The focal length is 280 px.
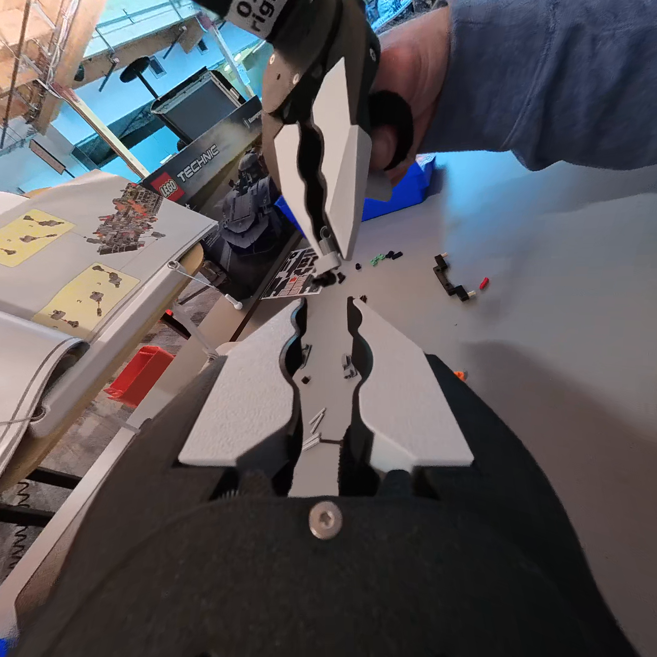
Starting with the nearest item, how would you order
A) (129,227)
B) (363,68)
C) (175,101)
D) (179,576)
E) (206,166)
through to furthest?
(179,576) → (363,68) → (129,227) → (206,166) → (175,101)

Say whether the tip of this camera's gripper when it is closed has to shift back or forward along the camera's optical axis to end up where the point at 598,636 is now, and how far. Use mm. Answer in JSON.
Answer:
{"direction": "back", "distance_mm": 112}

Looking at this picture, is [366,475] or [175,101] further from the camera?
[175,101]

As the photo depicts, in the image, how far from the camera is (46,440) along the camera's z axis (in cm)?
23.6

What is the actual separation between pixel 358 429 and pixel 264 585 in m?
0.038

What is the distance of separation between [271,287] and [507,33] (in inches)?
18.41

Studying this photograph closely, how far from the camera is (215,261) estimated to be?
525 mm

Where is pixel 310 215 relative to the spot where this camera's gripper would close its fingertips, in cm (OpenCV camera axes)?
(-1.0, -4.8, 0.3)

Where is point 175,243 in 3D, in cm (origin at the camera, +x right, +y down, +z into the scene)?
(-20.3, -11.3, 36.7)

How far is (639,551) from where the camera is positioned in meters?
0.149

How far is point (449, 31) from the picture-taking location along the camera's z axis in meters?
0.178

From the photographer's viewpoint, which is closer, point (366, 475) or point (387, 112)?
point (387, 112)

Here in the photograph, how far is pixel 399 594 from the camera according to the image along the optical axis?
0.134ft

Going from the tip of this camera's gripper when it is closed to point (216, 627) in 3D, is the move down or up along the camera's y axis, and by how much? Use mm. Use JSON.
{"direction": "down", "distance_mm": 57}

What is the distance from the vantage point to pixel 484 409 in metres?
0.075

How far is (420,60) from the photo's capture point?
17.3cm

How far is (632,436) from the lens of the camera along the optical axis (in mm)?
177

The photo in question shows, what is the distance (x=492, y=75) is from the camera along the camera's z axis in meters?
0.188

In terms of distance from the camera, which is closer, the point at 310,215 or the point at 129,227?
the point at 310,215

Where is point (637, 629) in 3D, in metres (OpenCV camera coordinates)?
(0.151, 0.147, 0.135)

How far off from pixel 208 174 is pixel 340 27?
456 mm

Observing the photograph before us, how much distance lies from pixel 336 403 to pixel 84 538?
26.8 centimetres

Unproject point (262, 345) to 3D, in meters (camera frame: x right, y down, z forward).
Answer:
(-0.023, 0.006, 0.098)

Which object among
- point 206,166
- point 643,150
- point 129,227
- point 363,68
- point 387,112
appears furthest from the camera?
point 206,166

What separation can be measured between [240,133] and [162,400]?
558 mm

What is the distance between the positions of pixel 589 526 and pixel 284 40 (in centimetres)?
35.0

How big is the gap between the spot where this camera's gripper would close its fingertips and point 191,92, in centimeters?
89.1
